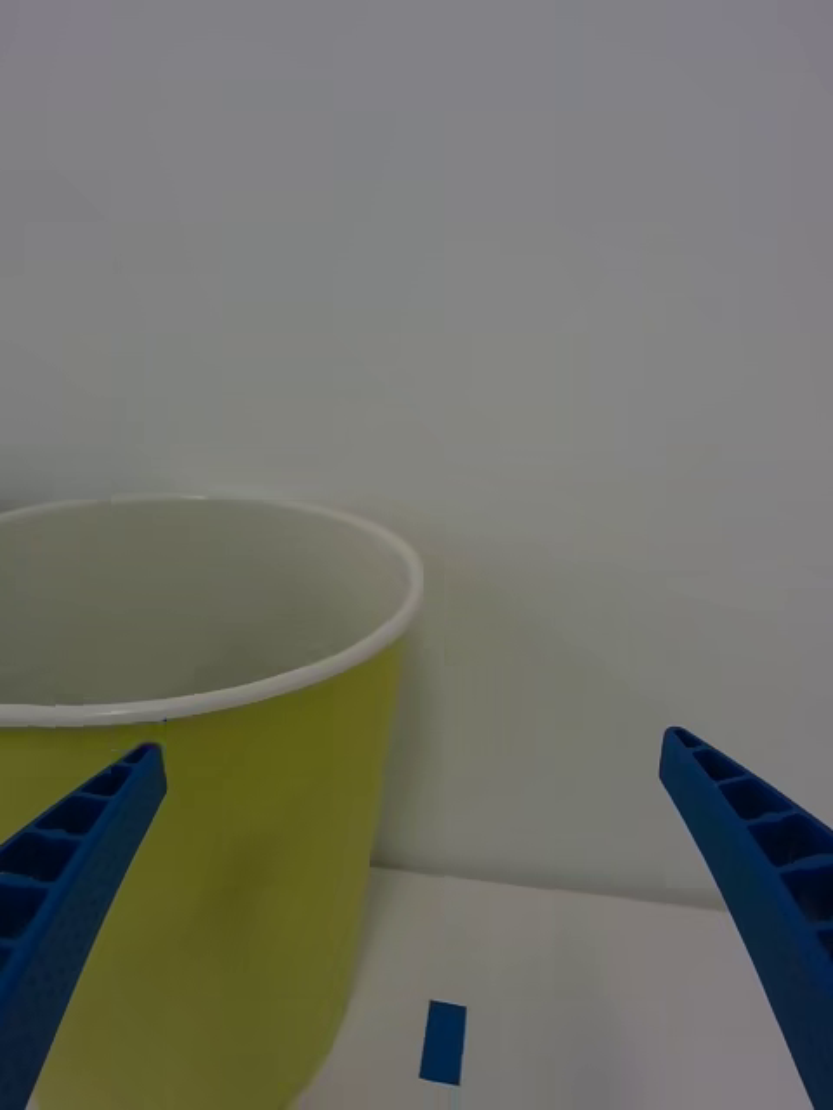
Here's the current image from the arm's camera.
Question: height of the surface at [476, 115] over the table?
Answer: About 404 millimetres.

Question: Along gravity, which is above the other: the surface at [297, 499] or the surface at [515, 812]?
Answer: The surface at [297, 499].

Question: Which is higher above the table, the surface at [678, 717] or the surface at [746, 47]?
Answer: The surface at [746, 47].

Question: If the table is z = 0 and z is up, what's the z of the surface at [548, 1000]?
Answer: About 0 millimetres.

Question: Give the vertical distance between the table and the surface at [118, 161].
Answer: About 382 millimetres.

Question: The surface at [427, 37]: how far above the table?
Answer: About 431 millimetres.

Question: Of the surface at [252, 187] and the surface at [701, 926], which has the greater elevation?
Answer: The surface at [252, 187].

